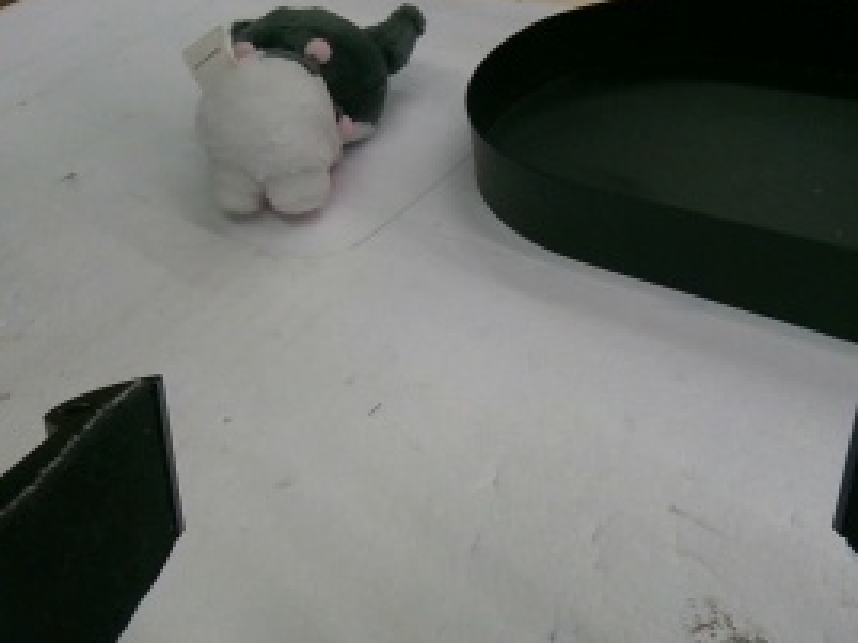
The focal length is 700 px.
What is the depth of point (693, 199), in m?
0.244
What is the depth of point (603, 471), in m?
0.174
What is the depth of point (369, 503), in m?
0.177
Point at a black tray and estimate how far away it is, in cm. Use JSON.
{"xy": [821, 158], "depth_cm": 25.0}
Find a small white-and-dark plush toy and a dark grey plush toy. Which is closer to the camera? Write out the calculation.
Small white-and-dark plush toy: pixel (270, 139), depth ≈ 24.1 cm
Dark grey plush toy: pixel (353, 55), depth ≈ 27.6 cm
Depths: 24.1 < 27.6
Closer to the camera: small white-and-dark plush toy
